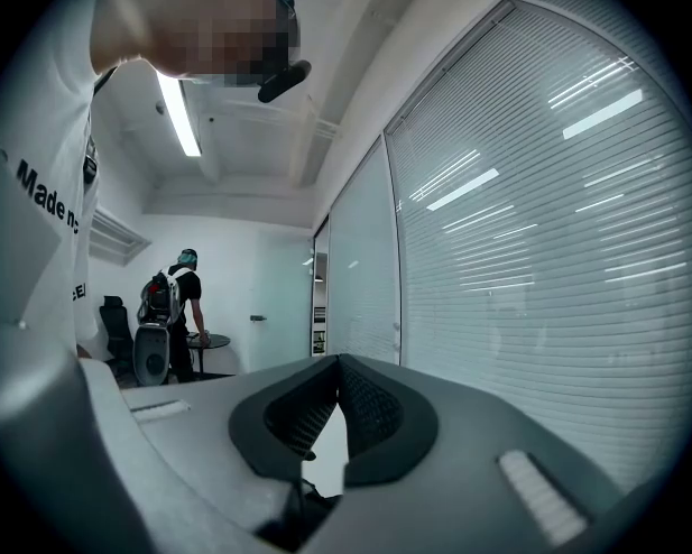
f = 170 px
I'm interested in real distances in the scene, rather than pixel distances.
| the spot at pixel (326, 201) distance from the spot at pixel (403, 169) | 1.58 m |
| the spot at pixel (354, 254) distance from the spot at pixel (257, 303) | 1.94 m |
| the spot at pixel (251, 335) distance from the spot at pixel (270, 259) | 1.25 m |
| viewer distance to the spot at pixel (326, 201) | 2.21 m |
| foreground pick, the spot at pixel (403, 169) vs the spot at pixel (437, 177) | the spot at pixel (437, 177) |
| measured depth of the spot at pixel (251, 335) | 2.33 m |
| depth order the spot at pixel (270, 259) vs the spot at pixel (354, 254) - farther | the spot at pixel (270, 259) |
